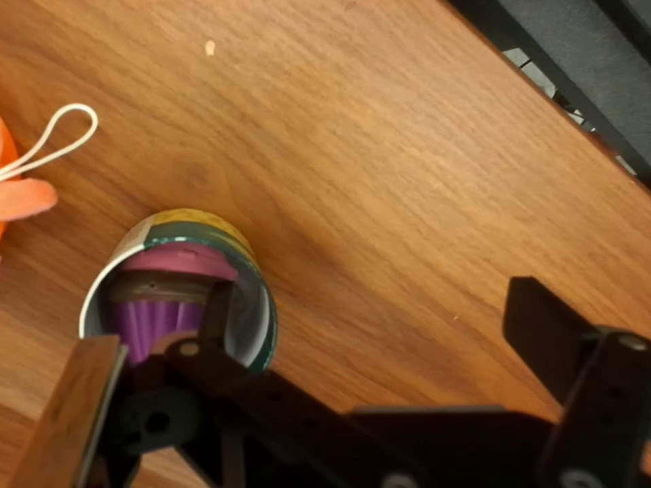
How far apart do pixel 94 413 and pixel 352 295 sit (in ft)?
0.53

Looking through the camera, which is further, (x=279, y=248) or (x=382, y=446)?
(x=279, y=248)

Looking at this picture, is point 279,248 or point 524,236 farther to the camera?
point 524,236

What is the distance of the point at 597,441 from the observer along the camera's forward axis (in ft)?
0.27

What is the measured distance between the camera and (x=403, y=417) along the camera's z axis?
9.7cm

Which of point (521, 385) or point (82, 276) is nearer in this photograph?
point (82, 276)

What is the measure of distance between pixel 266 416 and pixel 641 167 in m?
0.32

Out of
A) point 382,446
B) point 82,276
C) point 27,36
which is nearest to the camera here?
point 382,446

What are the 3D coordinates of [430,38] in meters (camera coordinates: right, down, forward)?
(0.045, -0.089, 0.221)

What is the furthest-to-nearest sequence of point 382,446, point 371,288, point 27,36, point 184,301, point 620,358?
point 371,288
point 27,36
point 184,301
point 620,358
point 382,446

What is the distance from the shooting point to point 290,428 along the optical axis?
82mm

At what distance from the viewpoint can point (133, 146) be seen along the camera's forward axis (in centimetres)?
20.2

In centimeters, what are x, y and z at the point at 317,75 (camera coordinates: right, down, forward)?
(-0.4, -7.2, 21.3)

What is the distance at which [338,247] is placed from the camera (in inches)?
9.19

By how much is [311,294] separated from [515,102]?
0.13 m

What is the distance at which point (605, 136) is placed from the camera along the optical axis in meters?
0.31

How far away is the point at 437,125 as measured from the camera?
9.09 inches

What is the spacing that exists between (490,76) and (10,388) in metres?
0.26

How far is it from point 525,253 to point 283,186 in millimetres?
127

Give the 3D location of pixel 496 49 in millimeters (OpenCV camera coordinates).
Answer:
(75, -87, 230)

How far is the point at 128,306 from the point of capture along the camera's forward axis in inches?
6.25

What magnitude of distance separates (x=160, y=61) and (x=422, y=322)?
170mm

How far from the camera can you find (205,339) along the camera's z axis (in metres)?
0.12
